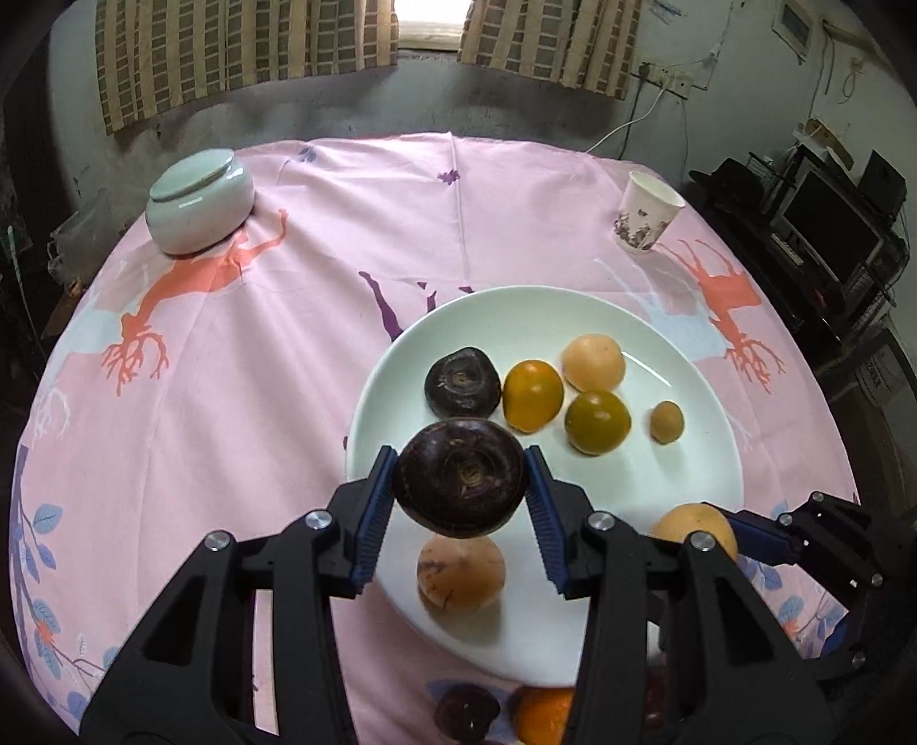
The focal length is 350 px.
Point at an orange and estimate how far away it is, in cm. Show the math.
Position in the image: (533, 386)
Edges: (530, 432), (535, 360)
Size in pixels = sqrt((535 - 530)^2 + (432 - 360)^2) = 72 px
Real size ≈ 4.3 cm
Distance from the camera = focal length * real size / size in pixels = 350 * 4.3 / 72 = 20.9 cm
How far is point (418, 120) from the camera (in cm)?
82.5
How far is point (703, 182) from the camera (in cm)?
88.2
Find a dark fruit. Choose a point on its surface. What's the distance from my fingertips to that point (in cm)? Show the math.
Where the fingertips would meet: pixel (457, 455), depth ≈ 13.1 cm
Dark fruit: pixel (459, 479), depth ≈ 10.6 cm
Ahead = object depth - fingertip depth = 10.6 - 13.1 = -2.5 cm
Right of the fingertips ≈ 0.1 cm
Down from the fingertips ≈ 0.1 cm
Total distance = sqrt(ahead^2 + right^2 + down^2) = sqrt((-2.5)^2 + 0.1^2 + 0.1^2) = 2.5 cm
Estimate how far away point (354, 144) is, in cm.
43.8
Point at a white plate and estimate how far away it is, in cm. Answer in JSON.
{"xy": [526, 640], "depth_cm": 13.9}
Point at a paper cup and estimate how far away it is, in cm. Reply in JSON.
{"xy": [651, 203], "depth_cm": 30.5}
